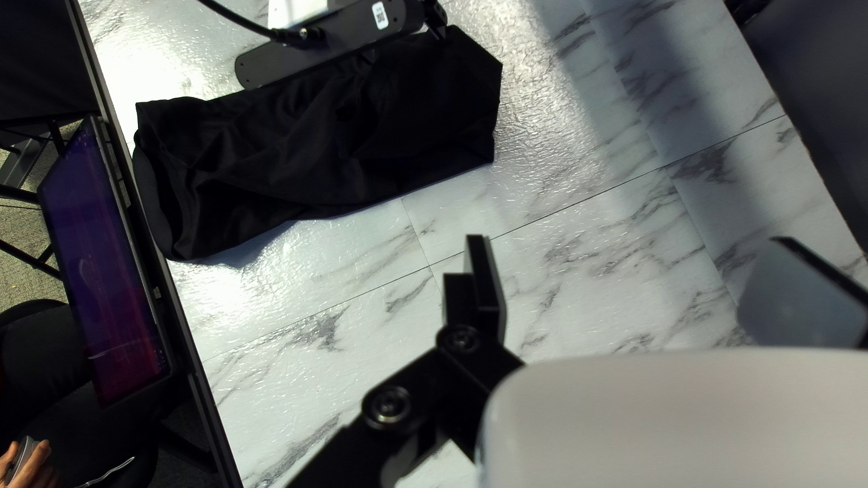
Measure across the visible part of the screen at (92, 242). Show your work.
Real size ≈ 34.0 cm
Edges: (65, 150), (136, 391)
Size in pixels = √((136 - 65)² + (391 - 150)²) = 251 px
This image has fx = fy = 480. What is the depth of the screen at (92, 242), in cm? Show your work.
Distance = focal length · real size / size in pixels = 480 · 34.0 / 251 = 65.0 cm
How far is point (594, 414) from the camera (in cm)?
7.0
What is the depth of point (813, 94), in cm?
55.3
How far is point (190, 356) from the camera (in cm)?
58.9
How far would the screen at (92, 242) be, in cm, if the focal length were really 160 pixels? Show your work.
Distance = focal length · real size / size in pixels = 160 · 34.0 / 251 = 21.7 cm
